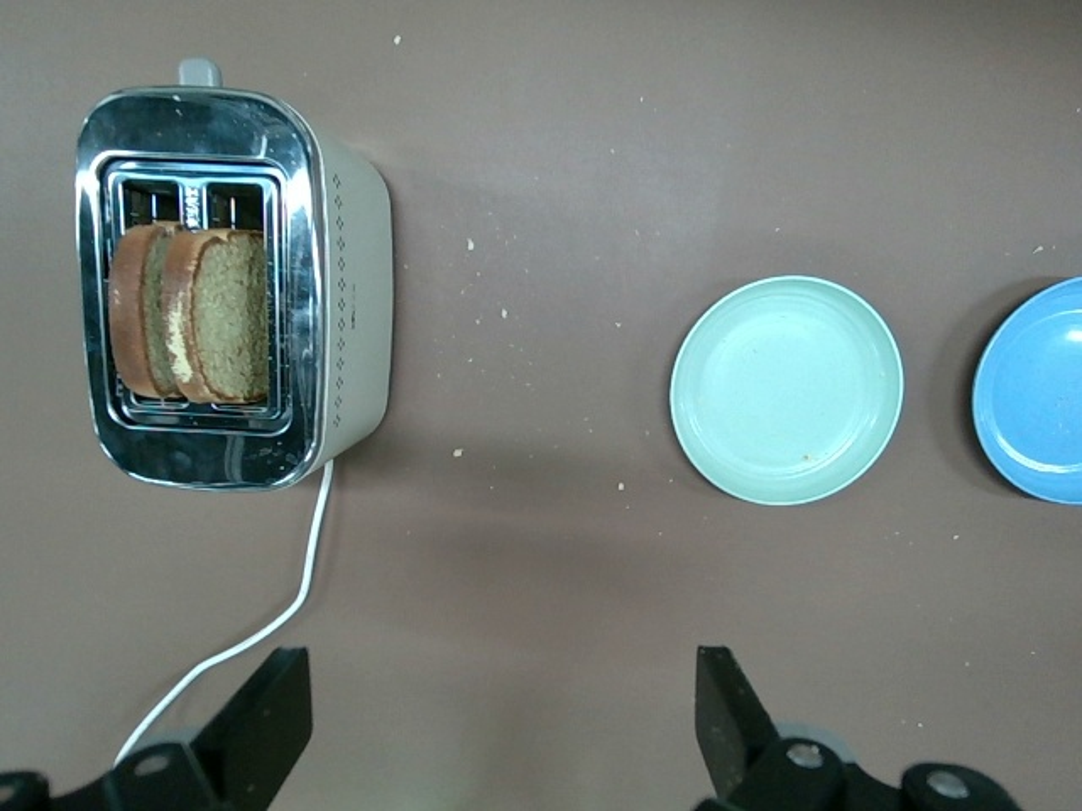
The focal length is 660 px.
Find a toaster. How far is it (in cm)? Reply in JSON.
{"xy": [193, 152], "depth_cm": 38.4}
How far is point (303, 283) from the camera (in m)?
0.40
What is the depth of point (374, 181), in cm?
51.1
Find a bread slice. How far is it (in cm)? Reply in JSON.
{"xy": [215, 269], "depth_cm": 37.8}
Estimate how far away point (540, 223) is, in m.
0.56
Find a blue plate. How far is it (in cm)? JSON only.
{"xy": [1027, 387], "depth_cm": 55.8}
